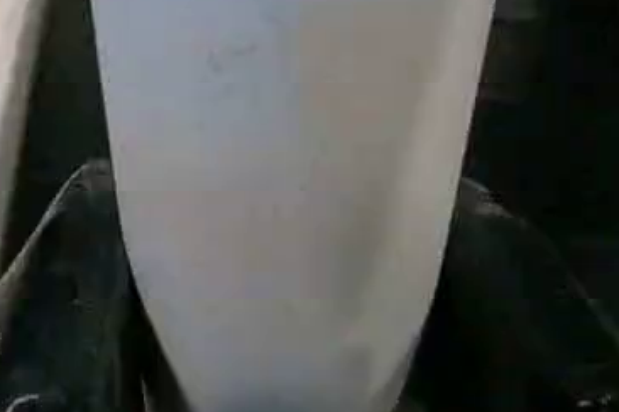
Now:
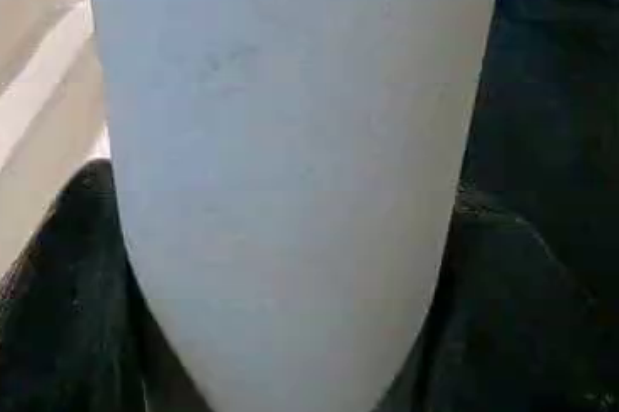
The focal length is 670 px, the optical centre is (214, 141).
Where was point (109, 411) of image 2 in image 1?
on the gripper
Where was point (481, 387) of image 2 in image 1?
on the gripper
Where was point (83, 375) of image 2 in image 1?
on the gripper
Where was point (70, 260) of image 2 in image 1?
on the gripper
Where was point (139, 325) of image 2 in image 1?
on the gripper
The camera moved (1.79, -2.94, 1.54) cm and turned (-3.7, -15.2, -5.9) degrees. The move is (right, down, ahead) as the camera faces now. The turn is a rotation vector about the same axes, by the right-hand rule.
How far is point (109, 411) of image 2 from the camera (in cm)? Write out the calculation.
Same point in image 1: it moves with the camera, so can't triangulate
Estimated depth ~ 6.3 cm
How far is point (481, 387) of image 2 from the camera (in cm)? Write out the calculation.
Same point in image 1: it moves with the camera, so can't triangulate
Estimated depth ~ 6.5 cm
